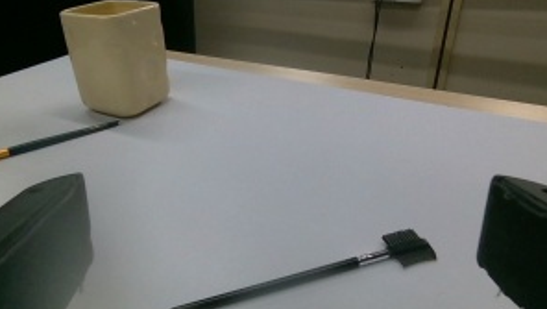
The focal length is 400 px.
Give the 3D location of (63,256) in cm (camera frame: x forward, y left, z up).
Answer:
(7.3, 4.0, -1.9)

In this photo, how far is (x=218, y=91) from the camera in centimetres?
49.9

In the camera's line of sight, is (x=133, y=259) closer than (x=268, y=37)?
Yes

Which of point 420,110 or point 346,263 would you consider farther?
point 420,110

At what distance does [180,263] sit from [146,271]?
0.067 ft

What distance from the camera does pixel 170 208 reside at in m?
0.29

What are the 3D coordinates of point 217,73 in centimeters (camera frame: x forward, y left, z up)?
(55.9, 7.9, 11.3)

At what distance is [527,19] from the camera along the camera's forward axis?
4.332 ft

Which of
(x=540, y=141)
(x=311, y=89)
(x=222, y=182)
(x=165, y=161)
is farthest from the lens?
(x=311, y=89)

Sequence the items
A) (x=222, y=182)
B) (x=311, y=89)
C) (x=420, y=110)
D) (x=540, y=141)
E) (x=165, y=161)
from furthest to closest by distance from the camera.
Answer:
(x=311, y=89)
(x=420, y=110)
(x=540, y=141)
(x=165, y=161)
(x=222, y=182)

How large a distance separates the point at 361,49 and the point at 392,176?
4.342 feet

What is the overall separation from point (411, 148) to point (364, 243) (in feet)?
0.46

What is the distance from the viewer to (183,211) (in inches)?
11.50

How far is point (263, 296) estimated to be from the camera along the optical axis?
0.23 meters

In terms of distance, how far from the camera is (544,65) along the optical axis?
1358 millimetres

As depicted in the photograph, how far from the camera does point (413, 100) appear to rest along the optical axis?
0.47 m

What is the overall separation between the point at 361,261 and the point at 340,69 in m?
1.46

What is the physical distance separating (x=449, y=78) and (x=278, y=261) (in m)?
1.44

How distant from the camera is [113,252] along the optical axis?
0.26m

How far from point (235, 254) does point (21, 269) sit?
0.20 metres

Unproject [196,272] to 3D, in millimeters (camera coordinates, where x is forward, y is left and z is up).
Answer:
(240, 47, -72)

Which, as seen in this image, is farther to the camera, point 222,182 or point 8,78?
point 8,78

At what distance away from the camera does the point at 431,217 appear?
0.933ft
